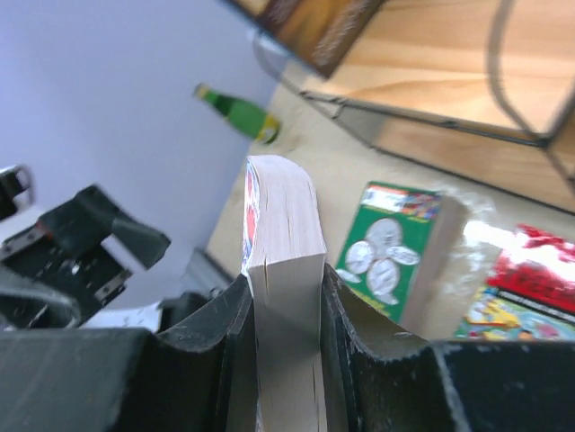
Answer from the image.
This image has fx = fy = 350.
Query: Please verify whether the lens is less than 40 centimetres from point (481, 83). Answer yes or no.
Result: Yes
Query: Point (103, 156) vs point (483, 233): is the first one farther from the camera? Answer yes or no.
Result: Yes
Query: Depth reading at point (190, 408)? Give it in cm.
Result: 5 centimetres
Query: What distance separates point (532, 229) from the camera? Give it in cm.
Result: 33 centimetres
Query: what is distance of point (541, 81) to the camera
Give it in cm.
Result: 22 centimetres
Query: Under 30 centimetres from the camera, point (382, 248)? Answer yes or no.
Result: No
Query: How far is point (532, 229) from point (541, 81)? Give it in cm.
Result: 17 centimetres
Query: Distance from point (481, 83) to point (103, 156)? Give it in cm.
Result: 70 centimetres
